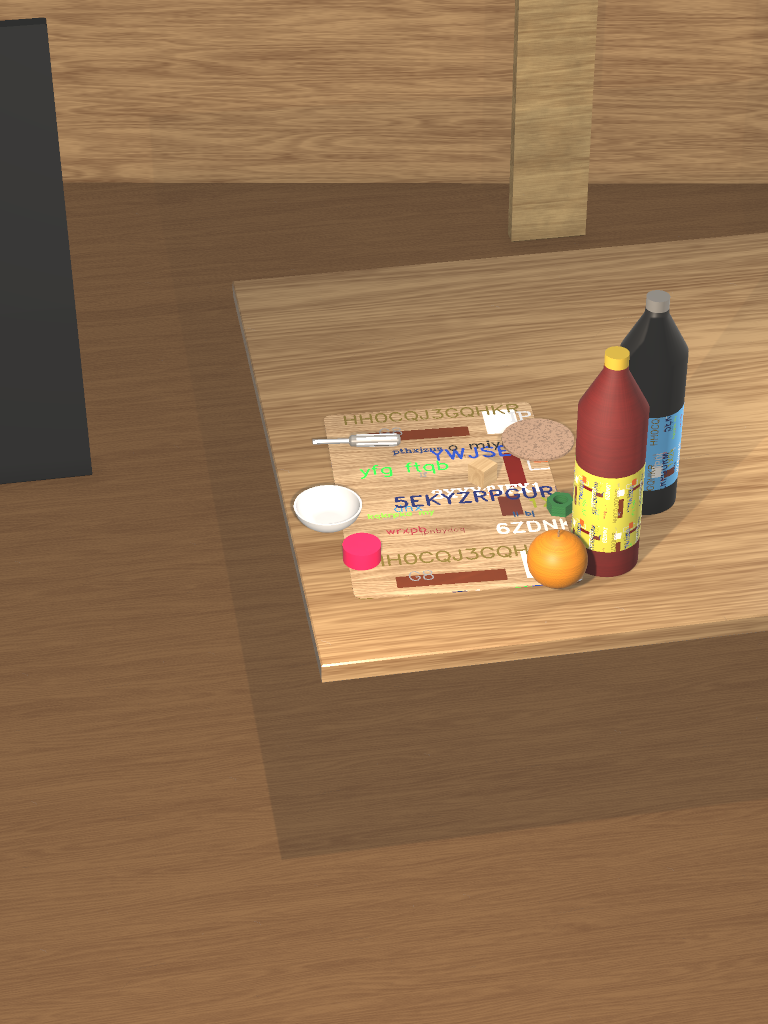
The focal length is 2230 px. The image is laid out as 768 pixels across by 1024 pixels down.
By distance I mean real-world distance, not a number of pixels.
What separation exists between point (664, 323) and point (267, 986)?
1.306 m

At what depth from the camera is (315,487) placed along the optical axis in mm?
2974

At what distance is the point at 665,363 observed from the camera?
283.3cm

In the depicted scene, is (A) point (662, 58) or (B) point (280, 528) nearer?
(B) point (280, 528)

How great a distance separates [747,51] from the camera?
5421mm

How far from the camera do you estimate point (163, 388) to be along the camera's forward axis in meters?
4.885

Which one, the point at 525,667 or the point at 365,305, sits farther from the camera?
the point at 525,667

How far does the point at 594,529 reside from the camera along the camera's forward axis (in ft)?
9.254

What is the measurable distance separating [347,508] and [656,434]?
42.0cm

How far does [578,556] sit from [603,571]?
66 millimetres

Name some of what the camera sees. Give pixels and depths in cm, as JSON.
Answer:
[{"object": "bottle", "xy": [662, 396], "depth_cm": 286.0}, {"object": "cube", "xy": [482, 471], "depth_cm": 300.3}]

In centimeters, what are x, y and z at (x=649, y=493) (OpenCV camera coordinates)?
(35.1, -2.4, 295.0)

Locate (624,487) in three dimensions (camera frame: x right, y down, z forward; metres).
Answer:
(0.299, -0.031, 2.780)

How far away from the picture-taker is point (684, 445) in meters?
3.101

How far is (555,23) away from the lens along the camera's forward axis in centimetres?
507.7

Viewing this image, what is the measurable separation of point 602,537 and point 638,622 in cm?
11.9

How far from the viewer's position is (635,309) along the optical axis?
11.141ft

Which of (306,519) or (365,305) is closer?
(306,519)
